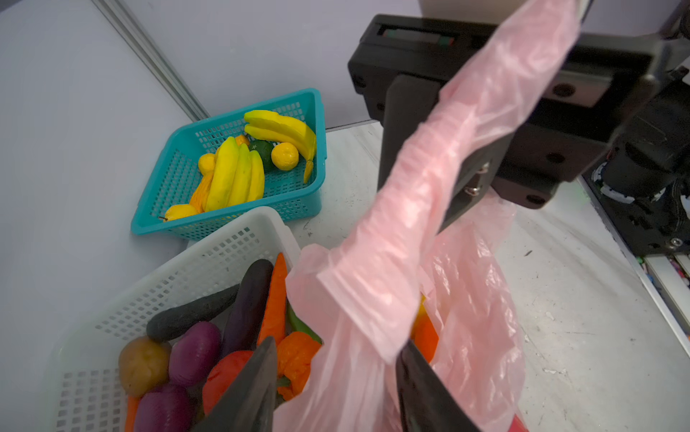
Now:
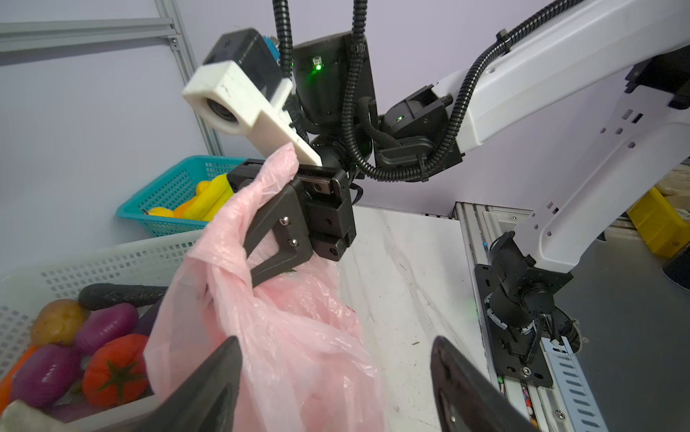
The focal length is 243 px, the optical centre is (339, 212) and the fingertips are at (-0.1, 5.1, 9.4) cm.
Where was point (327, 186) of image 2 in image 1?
[602, 89]
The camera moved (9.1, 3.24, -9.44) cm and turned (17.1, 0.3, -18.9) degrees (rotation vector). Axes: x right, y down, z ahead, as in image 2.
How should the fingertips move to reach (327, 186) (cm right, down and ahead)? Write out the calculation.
Same point in image 1: (602, 89)
Lens distortion: small
Without the rotation = (602, 89) rotated by (-17.1, -0.3, 18.9) degrees = (600, 253)
Parallax in x = 600 − 327 = 273 px
Pixels from centre = 600 − 339 = 261 px
Depth = (focal length × move right − pixels from centre × move ahead) / parallax = (243 × 9.1 − 261 × (-9.44)) / 273 = (2211.3 − (-2463.84)) / 273 = 4675.14 / 273 = 17.1 cm
Right of the camera = (x − centre x) × depth / focal length = (327 − 339) × 17.1 / 243 = -0.8 cm
Down from the camera = (y − centre y) × depth / focal length = (186 − 212) × 17.1 / 243 = -1.8 cm
From the fingertips = (right, down, depth) − fingertips = (-0.8, -1.8, 17.1) − (-0.1, 5.1, 9.4) = (-0.7, -6.9, 7.7) cm
Is that point where the fingertips would close? no
